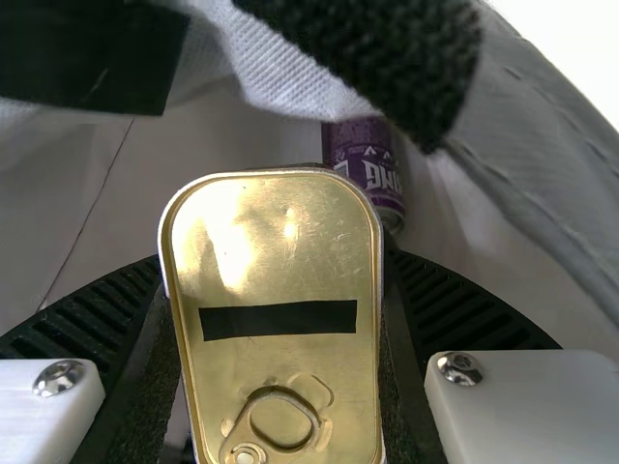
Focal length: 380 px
Can you tell how far the purple can @ (366,169) is from the camera (metres)?
Answer:
Roughly 0.253 m.
In this image, which is closer: the black strip @ (278,320) or point (522,430)?
Answer:
Point (522,430).
Point (394,200): less than 0.6 m from camera?
Answer:
Yes.
What distance separates the SPAM tin @ (276,261) from the camera (metres)?
Answer:
Roughly 0.094 m.
Length of the straight line joining the SPAM tin @ (276,261) and point (522,430) (metres)?
Answer:
Roughly 0.060 m.
In this picture, how far from the camera is point (286,435) (metres)?
Answer:
Roughly 0.101 m.
What's the distance to point (109,53) from the camera position (metres)?
Answer:
Roughly 0.070 m.
Quick one: depth of point (235,179) (metres)?
Answer:
Roughly 0.091 m.
